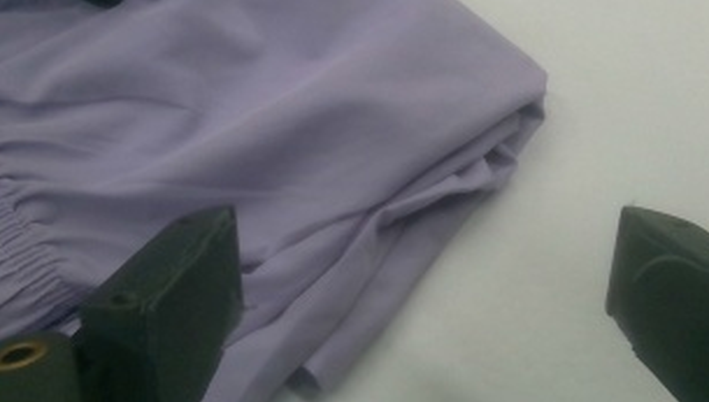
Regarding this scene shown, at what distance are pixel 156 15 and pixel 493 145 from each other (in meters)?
0.153

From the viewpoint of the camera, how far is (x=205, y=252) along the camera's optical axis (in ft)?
0.251

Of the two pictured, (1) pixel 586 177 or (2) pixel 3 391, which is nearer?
(2) pixel 3 391

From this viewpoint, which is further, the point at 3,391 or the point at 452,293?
the point at 452,293

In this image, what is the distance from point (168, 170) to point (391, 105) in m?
0.079

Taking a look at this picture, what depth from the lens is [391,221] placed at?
16.9 cm

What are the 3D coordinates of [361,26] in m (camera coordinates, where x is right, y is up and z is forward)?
(0.003, 0.071, 0.205)

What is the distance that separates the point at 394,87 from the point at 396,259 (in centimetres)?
6.3

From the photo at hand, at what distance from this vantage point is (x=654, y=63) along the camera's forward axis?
9.19 inches

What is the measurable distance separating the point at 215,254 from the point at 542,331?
11.4cm

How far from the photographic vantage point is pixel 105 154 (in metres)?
0.186

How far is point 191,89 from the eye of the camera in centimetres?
20.7

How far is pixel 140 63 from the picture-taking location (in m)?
0.208

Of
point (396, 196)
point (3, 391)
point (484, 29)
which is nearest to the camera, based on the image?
point (3, 391)

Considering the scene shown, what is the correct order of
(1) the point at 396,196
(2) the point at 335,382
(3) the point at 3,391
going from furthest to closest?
(1) the point at 396,196 > (2) the point at 335,382 > (3) the point at 3,391

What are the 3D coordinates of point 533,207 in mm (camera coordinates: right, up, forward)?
(67, -3, 185)

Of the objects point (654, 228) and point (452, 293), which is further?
point (452, 293)

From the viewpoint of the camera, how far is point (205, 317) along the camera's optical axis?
0.249 ft

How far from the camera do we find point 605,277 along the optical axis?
0.165 metres

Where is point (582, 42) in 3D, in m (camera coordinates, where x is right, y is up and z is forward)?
(0.115, 0.080, 0.248)

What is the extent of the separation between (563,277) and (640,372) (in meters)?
0.036

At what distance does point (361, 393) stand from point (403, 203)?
62mm

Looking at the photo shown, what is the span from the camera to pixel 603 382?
14.3 centimetres
